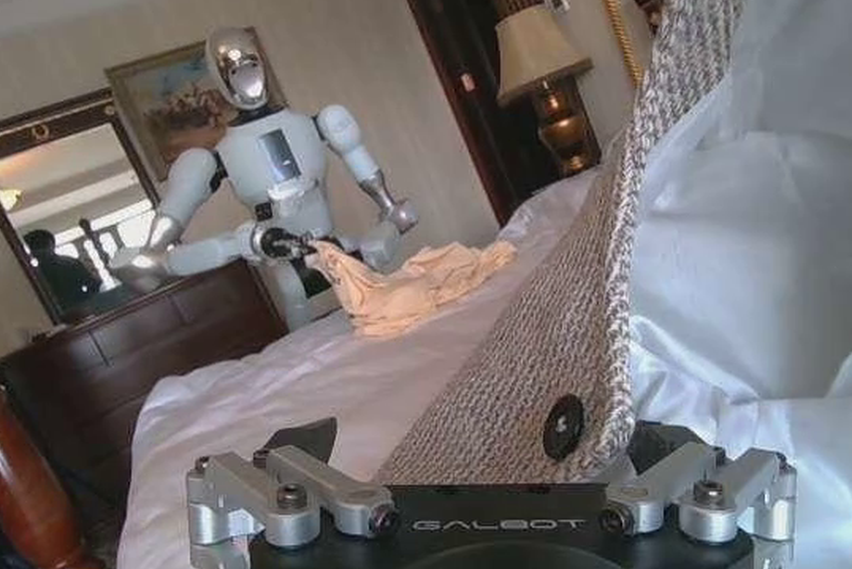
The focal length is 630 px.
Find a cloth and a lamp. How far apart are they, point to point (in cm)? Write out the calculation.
Cloth: at (385, 303), depth ≈ 115.7 cm
Lamp: at (536, 53), depth ≈ 257.1 cm
Gap in the image plane ≈ 110.9 cm
Depth gap = 257.1 - 115.7 = 141.4 cm
Straight-line distance = √(gap in the image plane² + depth gap²) = √(110.9² + 141.4²) = 179.7 cm
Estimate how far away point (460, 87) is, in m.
3.822
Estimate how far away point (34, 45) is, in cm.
303.8
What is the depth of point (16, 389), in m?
2.621
